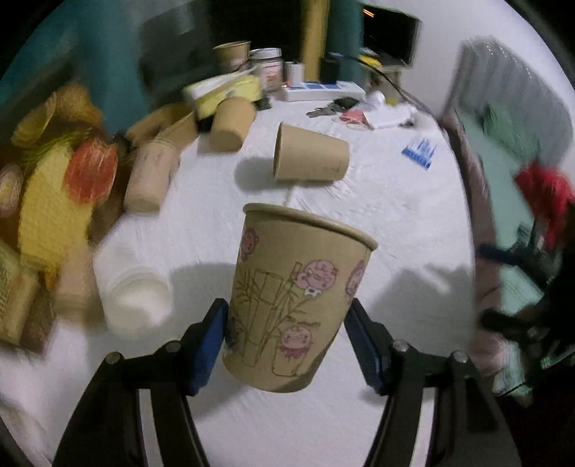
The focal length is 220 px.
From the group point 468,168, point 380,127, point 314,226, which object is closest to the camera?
point 314,226

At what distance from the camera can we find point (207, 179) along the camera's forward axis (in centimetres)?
29.0

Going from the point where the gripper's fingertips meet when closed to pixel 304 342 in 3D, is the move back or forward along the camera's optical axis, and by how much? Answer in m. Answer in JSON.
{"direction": "back", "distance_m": 0.041}

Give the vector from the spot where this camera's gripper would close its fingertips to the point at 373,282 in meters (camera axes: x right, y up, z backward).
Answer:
(0.089, -0.003, -0.078)

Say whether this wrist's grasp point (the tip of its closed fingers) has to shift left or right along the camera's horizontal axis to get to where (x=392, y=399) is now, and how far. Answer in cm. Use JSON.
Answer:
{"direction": "right", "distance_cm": 3.3}

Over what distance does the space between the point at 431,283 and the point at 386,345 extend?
179 mm

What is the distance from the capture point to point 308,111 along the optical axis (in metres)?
0.385

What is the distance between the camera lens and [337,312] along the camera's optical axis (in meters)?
0.094

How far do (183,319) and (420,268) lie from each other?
0.257m

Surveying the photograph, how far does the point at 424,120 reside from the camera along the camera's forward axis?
353 millimetres

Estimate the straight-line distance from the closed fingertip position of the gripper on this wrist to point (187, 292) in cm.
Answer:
12.5

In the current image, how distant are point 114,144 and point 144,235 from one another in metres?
0.134

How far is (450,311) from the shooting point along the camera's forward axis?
0.186 meters

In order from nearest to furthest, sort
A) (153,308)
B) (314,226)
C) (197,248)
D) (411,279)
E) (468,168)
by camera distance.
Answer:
(314,226)
(153,308)
(411,279)
(197,248)
(468,168)

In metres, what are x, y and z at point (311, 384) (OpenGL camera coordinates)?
(0.023, -0.120, -0.161)

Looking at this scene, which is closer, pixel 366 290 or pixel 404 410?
pixel 404 410

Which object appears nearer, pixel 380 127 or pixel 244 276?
pixel 244 276

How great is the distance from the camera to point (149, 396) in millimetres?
146

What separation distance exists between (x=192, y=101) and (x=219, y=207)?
221mm

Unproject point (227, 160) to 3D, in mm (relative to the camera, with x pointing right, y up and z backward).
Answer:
(-87, 128, -309)

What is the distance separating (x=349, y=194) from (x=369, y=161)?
0.088m

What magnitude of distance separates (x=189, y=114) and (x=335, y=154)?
0.256 m

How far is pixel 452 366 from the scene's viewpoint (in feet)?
0.178

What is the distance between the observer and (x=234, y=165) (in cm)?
30.2

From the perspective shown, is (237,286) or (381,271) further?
(381,271)

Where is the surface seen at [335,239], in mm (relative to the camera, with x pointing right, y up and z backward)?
(20, 2, -85)

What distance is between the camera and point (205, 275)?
216mm
